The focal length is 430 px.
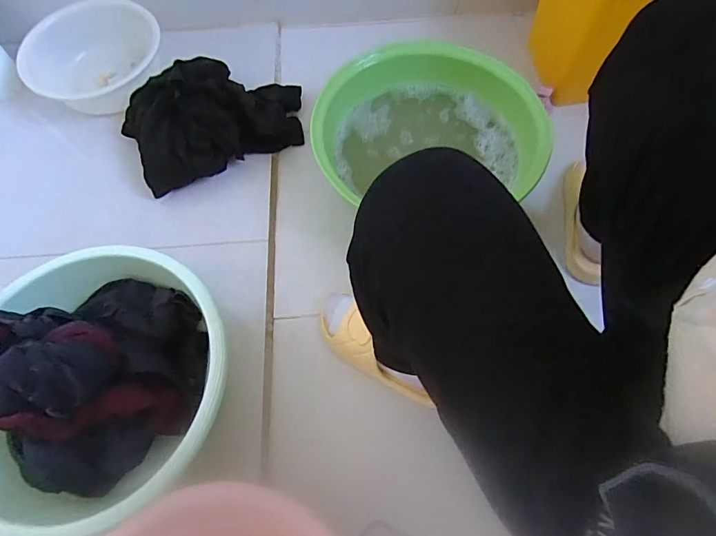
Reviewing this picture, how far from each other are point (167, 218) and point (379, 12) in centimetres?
62.2

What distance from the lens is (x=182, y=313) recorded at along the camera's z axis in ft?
2.147

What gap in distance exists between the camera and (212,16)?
0.895 meters

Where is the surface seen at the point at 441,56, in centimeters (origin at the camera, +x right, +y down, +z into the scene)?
(14.8, -37.3, 76.1)

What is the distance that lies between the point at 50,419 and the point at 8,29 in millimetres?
821

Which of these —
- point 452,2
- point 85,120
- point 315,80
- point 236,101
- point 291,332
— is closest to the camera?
point 291,332

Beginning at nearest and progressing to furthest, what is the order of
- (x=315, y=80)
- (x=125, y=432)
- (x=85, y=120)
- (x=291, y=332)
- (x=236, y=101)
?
(x=125, y=432) < (x=291, y=332) < (x=236, y=101) < (x=85, y=120) < (x=315, y=80)

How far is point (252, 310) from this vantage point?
0.710 metres

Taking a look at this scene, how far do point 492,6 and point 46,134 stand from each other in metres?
1.042

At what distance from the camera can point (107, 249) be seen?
2.025ft

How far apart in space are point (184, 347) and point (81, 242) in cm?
31.0

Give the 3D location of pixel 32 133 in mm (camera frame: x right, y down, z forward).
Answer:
(-637, -263, 844)

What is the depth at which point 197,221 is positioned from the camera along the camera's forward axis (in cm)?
77.1

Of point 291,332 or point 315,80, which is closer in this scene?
point 291,332

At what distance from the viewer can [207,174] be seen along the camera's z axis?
78.5cm

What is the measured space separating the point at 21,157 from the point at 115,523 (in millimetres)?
726

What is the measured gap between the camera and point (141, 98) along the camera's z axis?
0.780m

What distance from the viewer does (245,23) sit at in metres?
0.910

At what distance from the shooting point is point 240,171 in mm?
797

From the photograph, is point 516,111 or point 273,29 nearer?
point 516,111

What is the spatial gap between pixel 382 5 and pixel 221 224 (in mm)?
565

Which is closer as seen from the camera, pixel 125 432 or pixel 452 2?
pixel 125 432

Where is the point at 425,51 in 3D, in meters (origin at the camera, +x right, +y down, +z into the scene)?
(0.119, -0.381, 0.759)
